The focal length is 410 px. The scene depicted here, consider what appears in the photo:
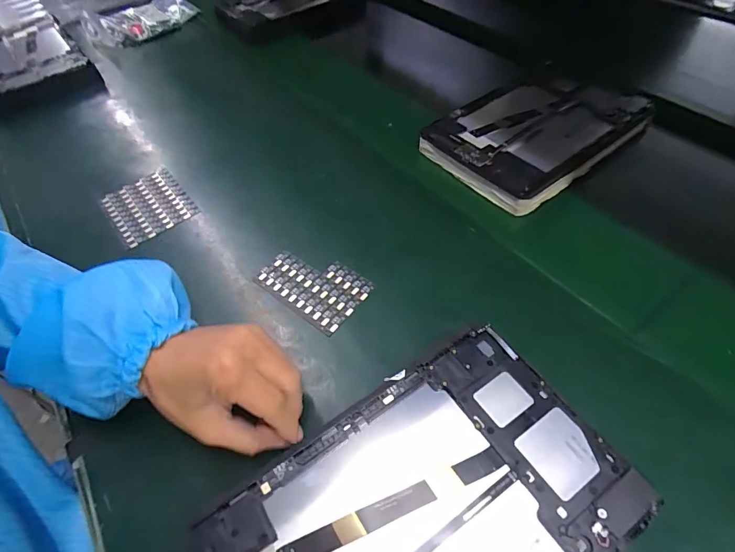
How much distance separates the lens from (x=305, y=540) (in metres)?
0.24

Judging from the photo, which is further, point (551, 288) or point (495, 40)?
point (495, 40)

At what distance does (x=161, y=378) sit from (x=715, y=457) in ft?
1.23

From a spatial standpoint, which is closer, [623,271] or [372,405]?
[372,405]

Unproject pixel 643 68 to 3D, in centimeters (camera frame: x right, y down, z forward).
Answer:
(57.9, -43.5, 85.8)

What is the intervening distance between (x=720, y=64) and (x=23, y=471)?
1083 millimetres

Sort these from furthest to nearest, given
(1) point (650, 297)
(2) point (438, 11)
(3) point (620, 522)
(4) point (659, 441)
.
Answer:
1. (2) point (438, 11)
2. (1) point (650, 297)
3. (4) point (659, 441)
4. (3) point (620, 522)

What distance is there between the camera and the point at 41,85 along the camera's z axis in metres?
0.61

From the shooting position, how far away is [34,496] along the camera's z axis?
0.29 metres

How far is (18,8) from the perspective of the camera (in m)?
0.88

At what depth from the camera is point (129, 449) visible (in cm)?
30.3

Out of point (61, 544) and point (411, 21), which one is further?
point (411, 21)

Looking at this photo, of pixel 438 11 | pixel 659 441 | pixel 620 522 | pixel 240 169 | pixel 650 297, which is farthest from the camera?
pixel 438 11

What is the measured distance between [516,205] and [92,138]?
629 mm

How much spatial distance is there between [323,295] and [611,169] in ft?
1.29

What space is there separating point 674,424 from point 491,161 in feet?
0.92

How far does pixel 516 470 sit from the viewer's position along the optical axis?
253 mm

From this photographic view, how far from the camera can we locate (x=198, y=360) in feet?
0.82

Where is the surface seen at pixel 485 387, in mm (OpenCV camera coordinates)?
(81, 77, 283)

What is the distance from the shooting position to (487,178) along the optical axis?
41.7cm

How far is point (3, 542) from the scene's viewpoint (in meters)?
0.25

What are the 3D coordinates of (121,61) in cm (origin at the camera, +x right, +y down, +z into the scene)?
(-41.8, -36.6, 69.6)

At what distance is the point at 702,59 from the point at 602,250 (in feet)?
2.10
